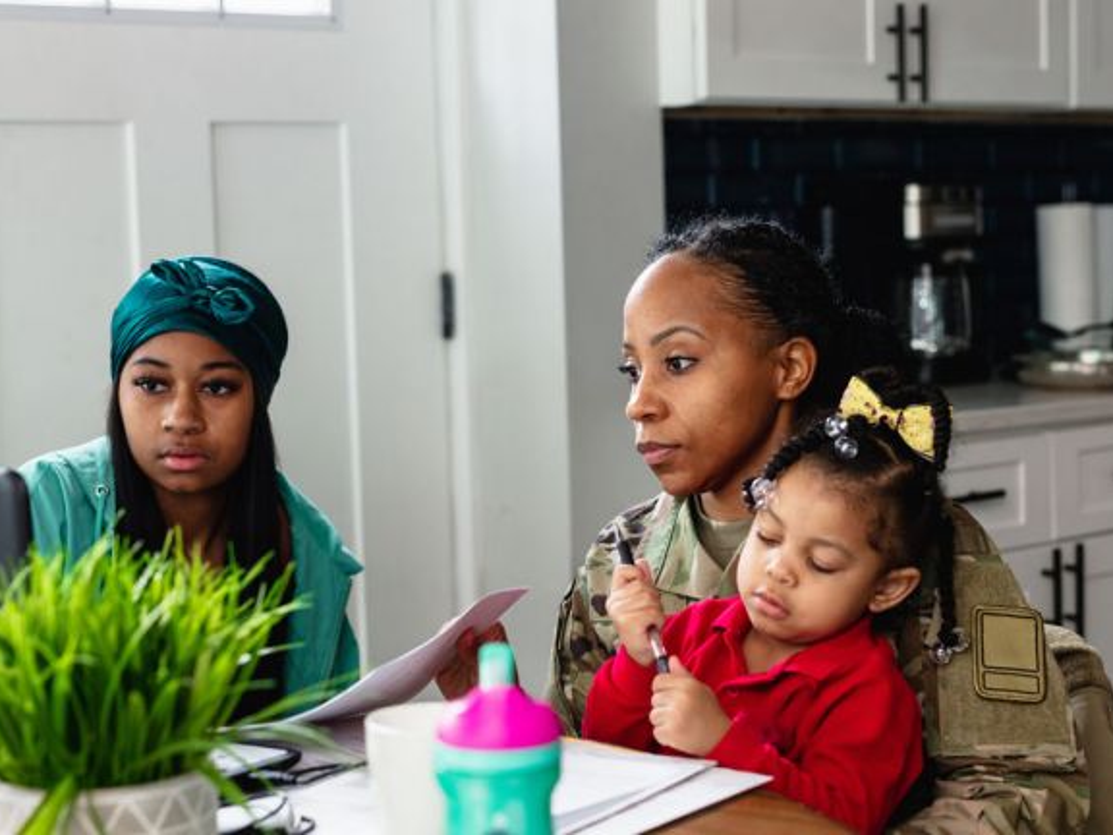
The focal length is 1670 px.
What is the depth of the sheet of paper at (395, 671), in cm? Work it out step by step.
Edges: (301, 724), (525, 587)
Actual size ~ 23.7 cm
Apparent size = sqrt((525 - 301)**2 + (724 - 587)**2) = 263 px
Depth = focal length * actual size / apparent size = 1670 * 23.7 / 263 = 150.5 cm
